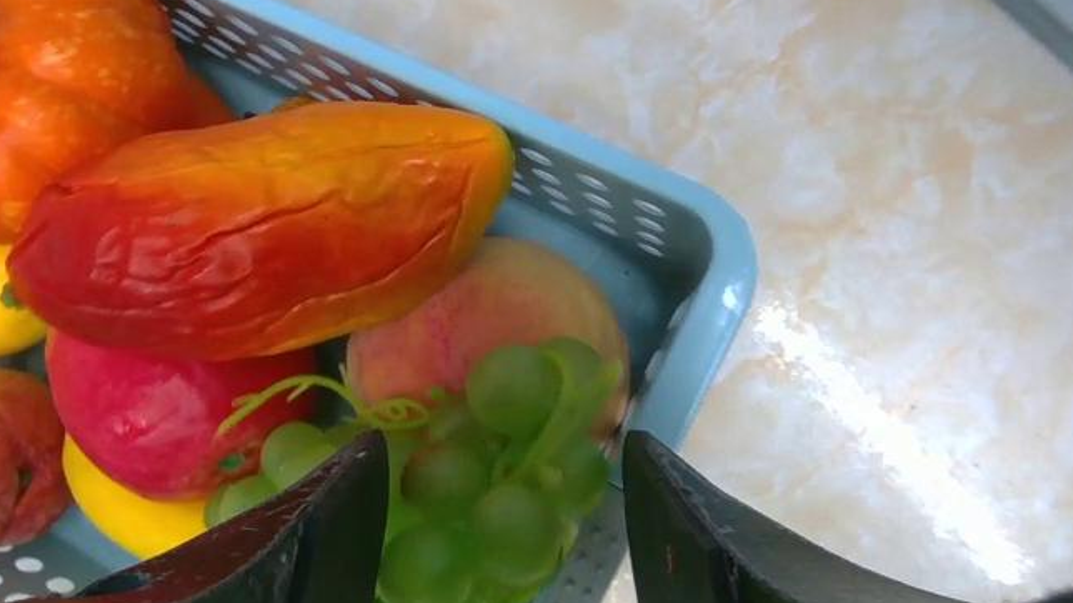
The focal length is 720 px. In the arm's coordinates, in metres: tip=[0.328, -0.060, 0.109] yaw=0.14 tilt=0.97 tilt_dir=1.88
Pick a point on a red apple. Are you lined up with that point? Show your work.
Red apple: pixel (144, 408)
Going straight down, the gripper lands at: (506, 450)
Error right in the image: about -0.105 m
Error up in the image: about 0.009 m
Image right, in the arm's axes = (cos(yaw), sin(yaw)) = (cos(0.14), sin(0.14)) = (0.990, 0.140)
Image up, in the arm's axes = (-sin(yaw), cos(yaw)) = (-0.140, 0.990)
Move = error right * image right + error up * image up = -0.105 * (0.990, 0.140) + 0.009 * (-0.140, 0.990) = (-0.105, -0.006) m
Target = tip + move = (0.328, -0.060) + (-0.105, -0.006) = (0.223, -0.066) m
Distance to move = sqrt((-0.105)^2 + (-0.006)^2) = 0.105 m
Lined up (within 0.02 m)? 0.105 >= 0.02, so no
